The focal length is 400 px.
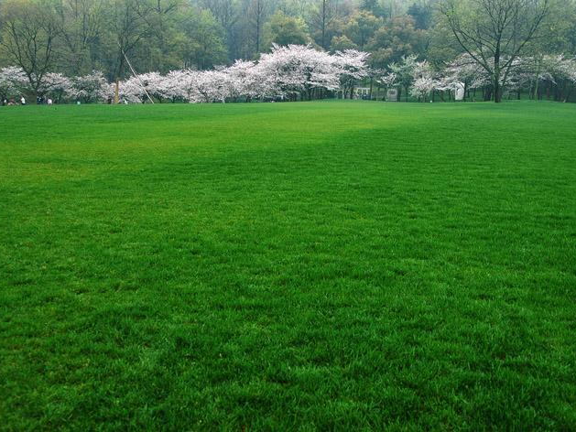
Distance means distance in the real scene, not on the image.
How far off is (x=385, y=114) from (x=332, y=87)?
110 feet

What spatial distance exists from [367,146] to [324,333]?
1198 cm

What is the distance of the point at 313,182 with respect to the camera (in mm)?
9712

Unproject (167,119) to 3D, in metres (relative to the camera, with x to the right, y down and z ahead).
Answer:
(-7.76, -6.20, 25.70)

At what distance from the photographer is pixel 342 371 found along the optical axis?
3.20 m

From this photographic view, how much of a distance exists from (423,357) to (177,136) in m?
16.3

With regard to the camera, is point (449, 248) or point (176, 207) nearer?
point (449, 248)

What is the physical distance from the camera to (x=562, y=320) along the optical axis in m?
3.92

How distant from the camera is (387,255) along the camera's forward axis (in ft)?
18.0

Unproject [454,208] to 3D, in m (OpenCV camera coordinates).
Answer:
(3.15, -0.15, 7.65)

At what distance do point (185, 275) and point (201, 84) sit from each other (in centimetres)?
6274

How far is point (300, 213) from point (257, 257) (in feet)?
6.97

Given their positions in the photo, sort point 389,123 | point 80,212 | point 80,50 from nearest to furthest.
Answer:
point 80,212 < point 389,123 < point 80,50

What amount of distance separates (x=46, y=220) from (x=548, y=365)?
735 cm

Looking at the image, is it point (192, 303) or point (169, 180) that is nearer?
point (192, 303)

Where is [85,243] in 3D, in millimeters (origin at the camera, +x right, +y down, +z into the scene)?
(-2993, 400, 5908)

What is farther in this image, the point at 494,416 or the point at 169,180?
the point at 169,180

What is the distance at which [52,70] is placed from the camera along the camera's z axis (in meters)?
59.4

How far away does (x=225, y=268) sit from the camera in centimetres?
510

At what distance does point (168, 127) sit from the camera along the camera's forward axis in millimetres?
21281

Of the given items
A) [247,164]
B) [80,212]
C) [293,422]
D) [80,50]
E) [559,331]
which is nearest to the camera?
[293,422]

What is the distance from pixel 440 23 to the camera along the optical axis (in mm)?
49335

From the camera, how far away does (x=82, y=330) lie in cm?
373
